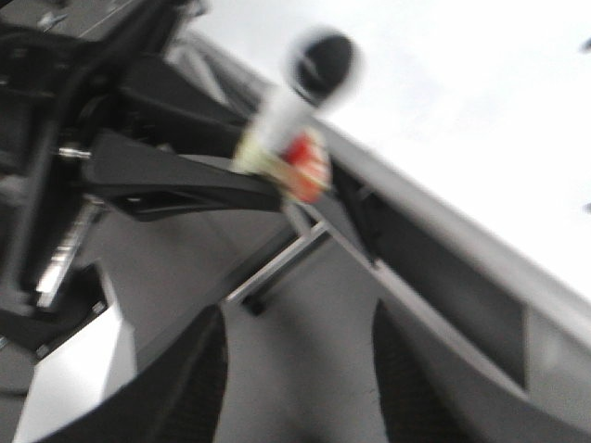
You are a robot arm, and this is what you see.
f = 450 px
- The spot at pixel (448, 368) — depth? Roughly is fine. Say it as you would aloud.
- eighty-two millimetres
- the spot at pixel (45, 221) or the spot at pixel (508, 64) nearer to camera
- the spot at pixel (45, 221)
- Camera distance of the spot at pixel (270, 298)? Roughly is fine. Say it as you would aloud.
- one thousand three hundred seventy-nine millimetres
- Could you estimate how far the spot at pixel (289, 386) is from the camera? Roughly is fine. Say it as you would aloud.
- one thousand one hundred ninety-six millimetres
- What distance is the spot at pixel (29, 273) from the camera at? Roughly is fine. Say it as you would aloud.
- one hundred seventy-eight millimetres
- Find the distance between the spot at pixel (253, 249) and the spot at pixel (45, 221). Roughly is fine. Say it as you would aloud.
- one thousand two hundred twenty-one millimetres
